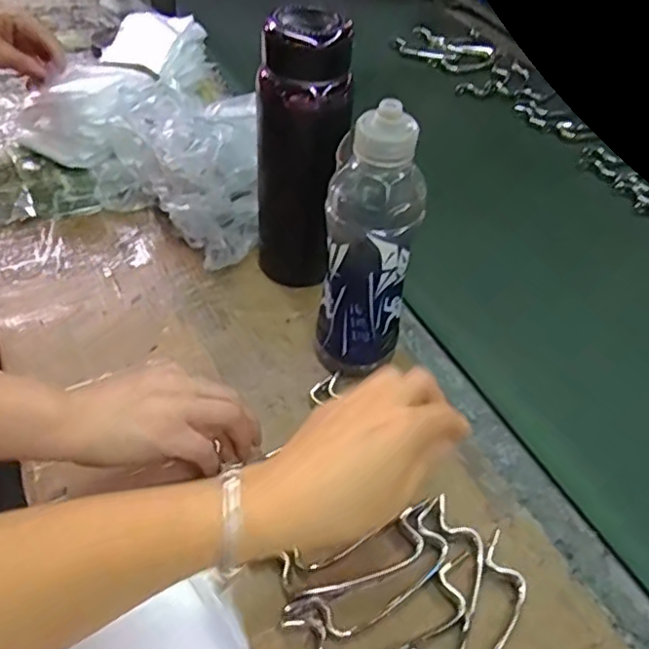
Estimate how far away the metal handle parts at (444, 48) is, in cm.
102.6
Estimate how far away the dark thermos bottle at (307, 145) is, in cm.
55.0
